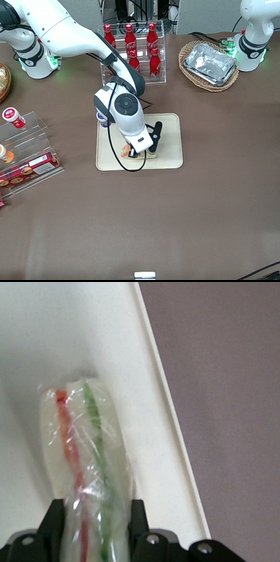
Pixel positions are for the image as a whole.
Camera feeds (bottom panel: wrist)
the sandwich at (86, 465) lateral offset (cm; positive means left):
0.7
distance camera to the sandwich at (86, 465) (cm):
15.4
